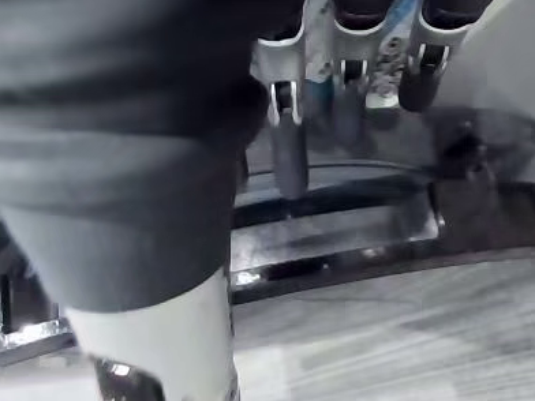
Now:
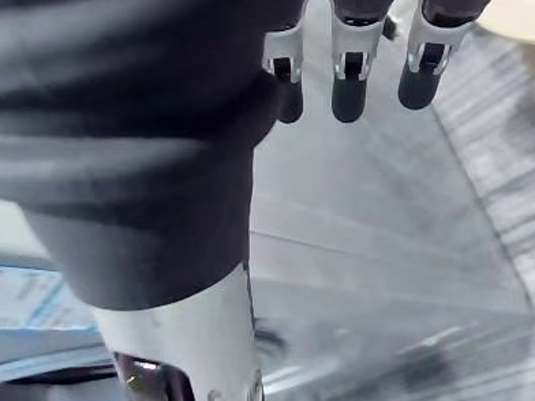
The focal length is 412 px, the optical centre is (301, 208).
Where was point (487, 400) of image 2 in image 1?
out of view
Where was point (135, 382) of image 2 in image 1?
on the gripper
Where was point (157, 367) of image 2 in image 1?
on the gripper
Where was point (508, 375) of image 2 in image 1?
out of view
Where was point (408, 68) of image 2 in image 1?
on the gripper
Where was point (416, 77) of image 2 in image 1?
on the gripper
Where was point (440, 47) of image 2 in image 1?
on the gripper
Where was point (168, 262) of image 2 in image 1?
on the gripper
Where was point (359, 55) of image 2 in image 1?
on the gripper
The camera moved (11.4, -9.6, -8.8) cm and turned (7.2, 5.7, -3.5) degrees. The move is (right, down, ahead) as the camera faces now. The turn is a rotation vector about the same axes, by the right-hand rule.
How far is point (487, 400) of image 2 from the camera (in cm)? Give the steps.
Match in image 1: out of view, so can't triangulate
Depth by eye ≈ 59.4 cm
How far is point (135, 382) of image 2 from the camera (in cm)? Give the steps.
Match in image 1: it moves with the camera, so can't triangulate
Depth by eye ≈ 8.7 cm
